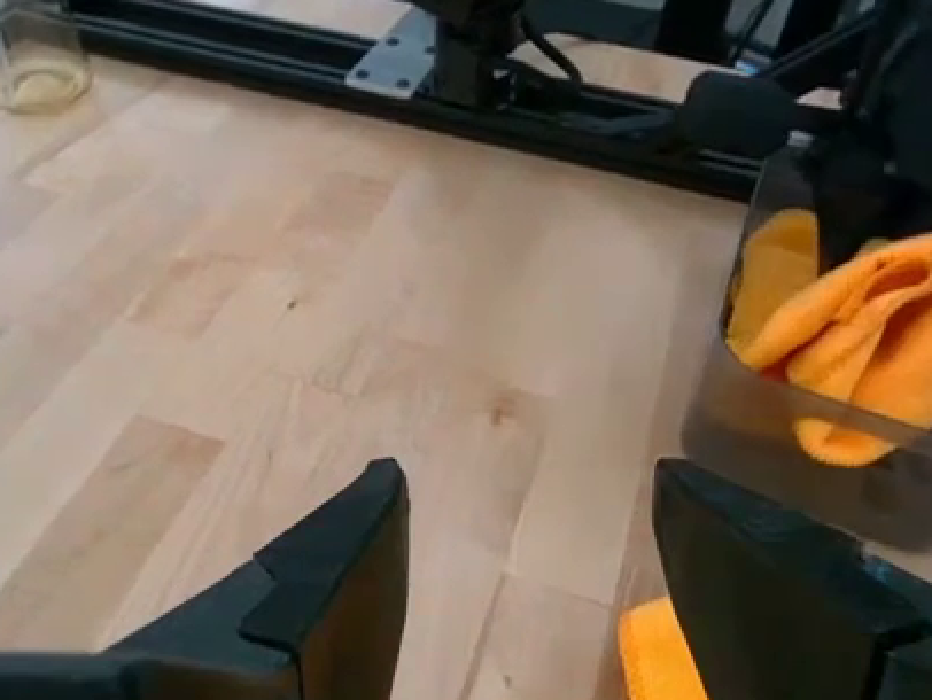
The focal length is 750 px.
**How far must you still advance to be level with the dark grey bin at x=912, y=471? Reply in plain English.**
The fingertips would come level with the dark grey bin at x=912, y=471 after a forward move of 16.1 cm.

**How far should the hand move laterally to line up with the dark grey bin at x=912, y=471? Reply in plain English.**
The lateral move that lines the hand up with the dark grey bin at x=912, y=471 is 16.6 cm right.

